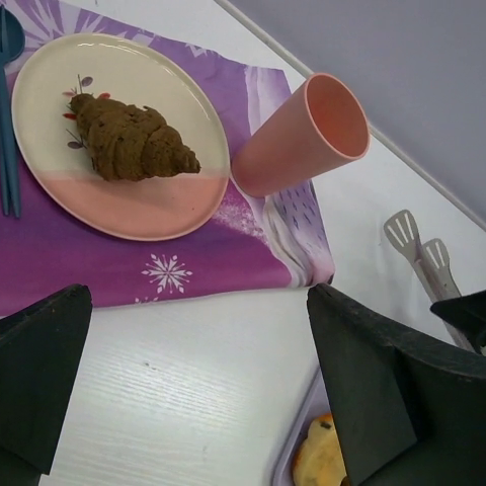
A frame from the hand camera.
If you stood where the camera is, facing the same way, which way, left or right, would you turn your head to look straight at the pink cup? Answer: Right.
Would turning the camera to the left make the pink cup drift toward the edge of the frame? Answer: Yes.
